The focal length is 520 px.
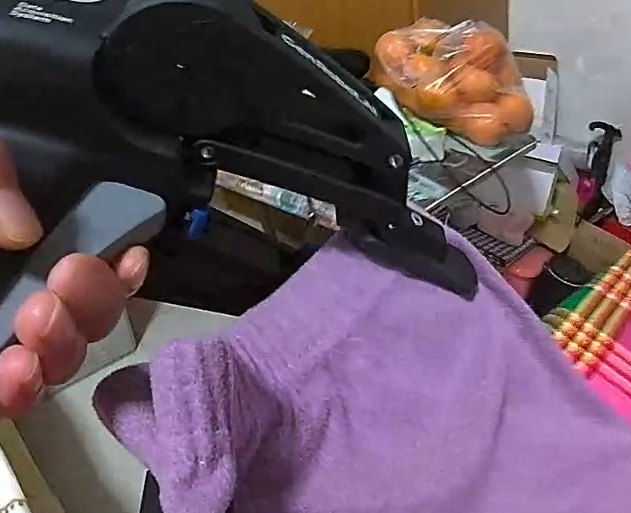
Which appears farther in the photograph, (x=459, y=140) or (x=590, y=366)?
(x=459, y=140)

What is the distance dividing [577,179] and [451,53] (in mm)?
749

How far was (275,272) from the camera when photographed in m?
0.190

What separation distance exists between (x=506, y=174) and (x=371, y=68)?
567 mm

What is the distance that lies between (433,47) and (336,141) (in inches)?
32.94

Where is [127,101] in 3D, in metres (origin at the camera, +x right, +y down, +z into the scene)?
(-0.044, -0.039, 0.118)

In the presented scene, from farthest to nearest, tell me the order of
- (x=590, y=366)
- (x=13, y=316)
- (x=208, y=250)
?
(x=590, y=366)
(x=208, y=250)
(x=13, y=316)

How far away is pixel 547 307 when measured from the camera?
125.0 cm

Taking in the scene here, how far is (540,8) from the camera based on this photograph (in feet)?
4.333

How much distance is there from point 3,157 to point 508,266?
1.258 meters

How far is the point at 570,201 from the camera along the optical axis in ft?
4.373

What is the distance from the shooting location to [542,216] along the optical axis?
1286 millimetres

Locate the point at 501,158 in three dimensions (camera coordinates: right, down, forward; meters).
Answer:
(0.322, -0.173, 0.839)

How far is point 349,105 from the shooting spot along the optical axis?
13.8cm

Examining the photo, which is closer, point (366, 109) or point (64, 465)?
point (366, 109)

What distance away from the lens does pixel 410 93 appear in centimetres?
88.0

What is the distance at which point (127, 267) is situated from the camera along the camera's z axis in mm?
121

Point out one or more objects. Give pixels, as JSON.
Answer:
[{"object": "purple garment", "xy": [488, 432]}]
